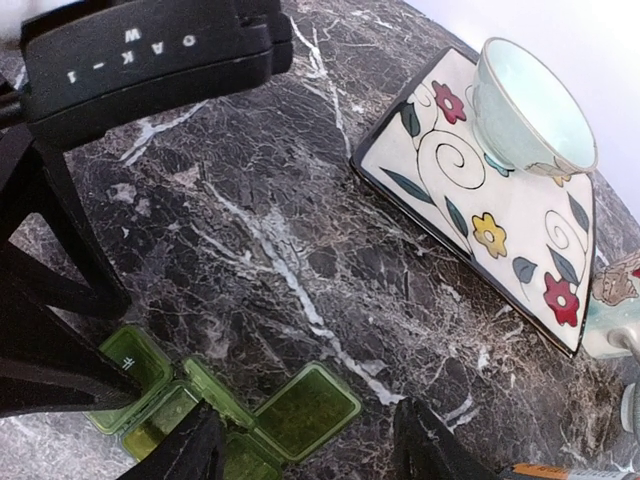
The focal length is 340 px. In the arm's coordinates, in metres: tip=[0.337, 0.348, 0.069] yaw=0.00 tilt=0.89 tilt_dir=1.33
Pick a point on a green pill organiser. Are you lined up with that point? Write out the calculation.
Green pill organiser: at (310, 410)
Where the gripper would land if it went straight down: (289, 407)
Offset right in the picture ≈ 0.008 m
Offset up in the picture ≈ -0.001 m
Picture right, in the arm's axes = (cos(yaw), sin(yaw)) = (cos(0.00), sin(0.00)) = (1.000, 0.000)
Picture up, in the arm's axes = (-sin(yaw), cos(yaw)) = (0.000, 1.000)
Move = offset right * picture right + offset up * picture up = 0.008 * (1.000, 0.000) + (-0.001) * (0.000, 1.000) = (0.008, -0.001) m
Target = tip + move = (0.337, 0.348) + (0.008, -0.001) = (0.345, 0.347) m
Distance to move = sqrt(0.008^2 + (-0.001)^2) = 0.008 m
Lined up (within 0.02 m)? 0.008 < 0.02, so yes
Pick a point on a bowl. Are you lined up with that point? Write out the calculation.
Bowl: at (532, 127)
Where the gripper would land if it went straight down: (289, 407)
Offset right in the picture ≈ 0.130 m
Offset up in the picture ≈ 0.136 m
Picture right, in the arm's axes = (cos(yaw), sin(yaw)) = (cos(0.00), sin(0.00)) = (1.000, 0.000)
Picture up, in the arm's axes = (-sin(yaw), cos(yaw)) = (0.000, 1.000)
Move = offset right * picture right + offset up * picture up = 0.130 * (1.000, 0.000) + 0.136 * (0.000, 1.000) = (0.130, 0.136) m
Target = tip + move = (0.337, 0.348) + (0.130, 0.136) = (0.467, 0.484) m
Distance to move = sqrt(0.130^2 + 0.136^2) = 0.188 m
Lined up (within 0.02 m)? 0.188 >= 0.02, so no
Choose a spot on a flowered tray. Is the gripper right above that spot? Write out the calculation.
Flowered tray: at (521, 227)
Where the gripper would land if it went straight down: (289, 407)
Offset right in the picture ≈ 0.173 m
Offset up in the picture ≈ 0.106 m
Picture right, in the arm's axes = (cos(yaw), sin(yaw)) = (cos(0.00), sin(0.00)) = (1.000, 0.000)
Picture up, in the arm's axes = (-sin(yaw), cos(yaw)) = (0.000, 1.000)
Move = offset right * picture right + offset up * picture up = 0.173 * (1.000, 0.000) + 0.106 * (0.000, 1.000) = (0.173, 0.106) m
Target = tip + move = (0.337, 0.348) + (0.173, 0.106) = (0.510, 0.454) m
Distance to move = sqrt(0.173^2 + 0.106^2) = 0.203 m
Lined up (within 0.02 m)? 0.203 >= 0.02, so no
